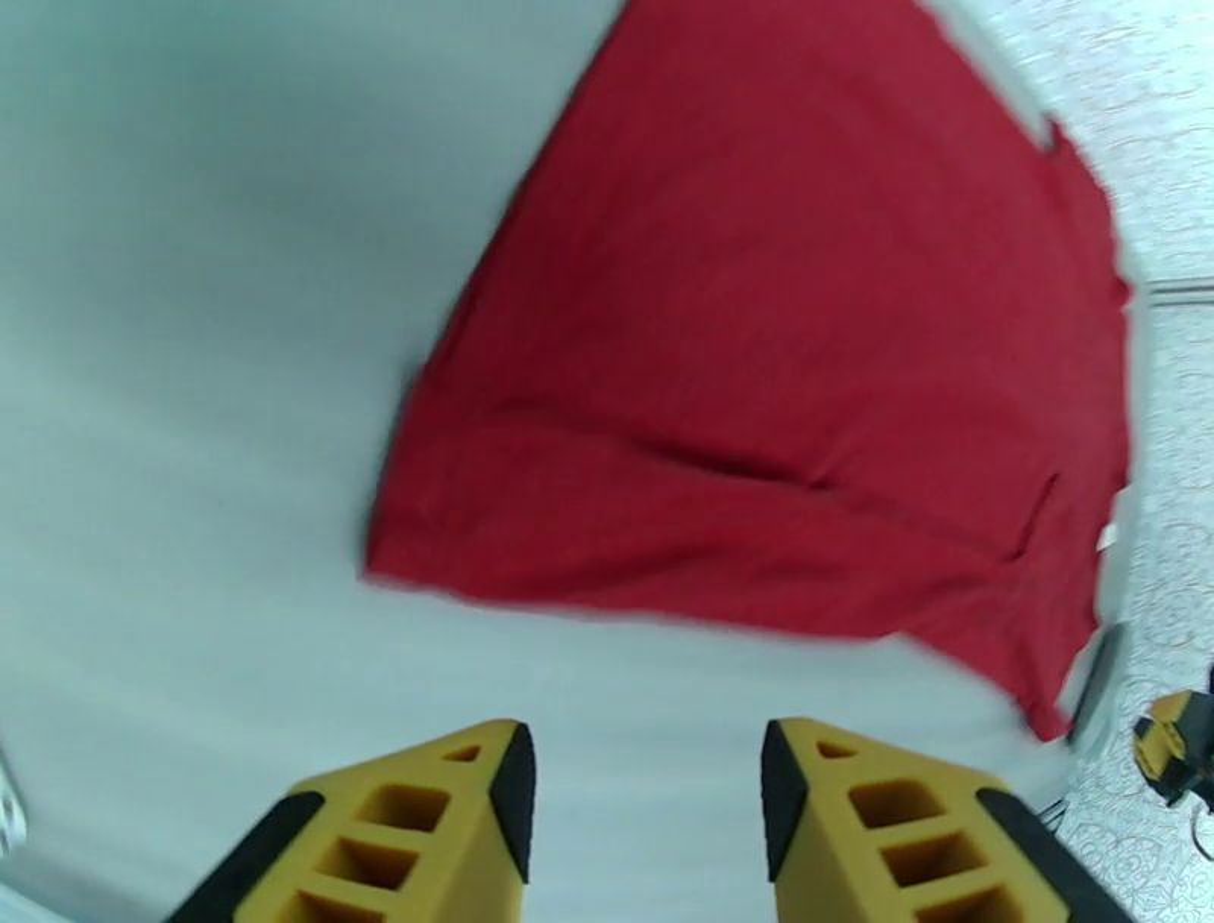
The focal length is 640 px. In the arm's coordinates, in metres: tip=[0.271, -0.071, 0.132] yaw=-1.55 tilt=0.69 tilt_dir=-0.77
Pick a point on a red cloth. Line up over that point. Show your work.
Red cloth: pixel (777, 360)
Going straight down, the gripper lands at: (432, 594)
Gap right in the image ≈ 0.146 m
Gap up in the image ≈ 0.087 m
Image right, in the arm's axes = (cos(yaw), sin(yaw)) = (cos(-1.55), sin(-1.55)) = (0.021, -1.000)
Image up, in the arm's axes = (-sin(yaw), cos(yaw)) = (1.000, 0.021)
Move = gap right × image right + gap up × image up = 0.146 × (0.021, -1.000) + 0.087 × (1.000, 0.021) = (0.090, -0.144) m
Target = tip + move = (0.271, -0.071) + (0.090, -0.144) = (0.361, -0.215) m
Length of the move = √(0.090² + (-0.144)²) = 0.170 m
Lined up to begin with (within 0.02 m)? 0.170 ≥ 0.02, so no
